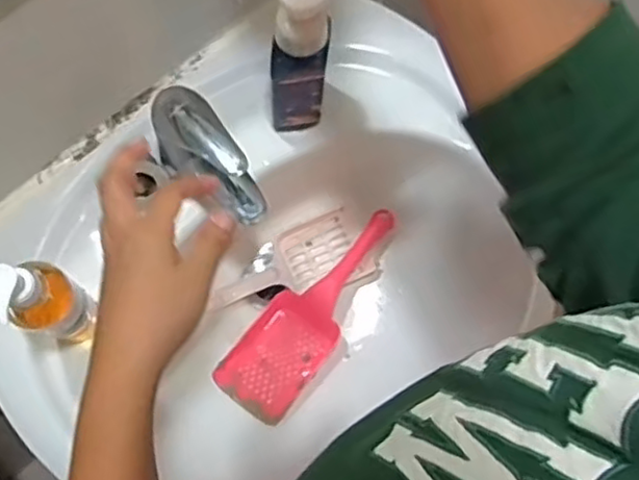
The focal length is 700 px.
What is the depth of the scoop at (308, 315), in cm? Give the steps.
Endpoints: (392, 214), (240, 405)
True size ≈ 26.8 cm
Apparent size = √((392 − 240)² + (405 − 214)²) = 244 px
Depth = focal length × true size ÷ apparent size = 700 × 26.8 ÷ 244 = 76.9 cm
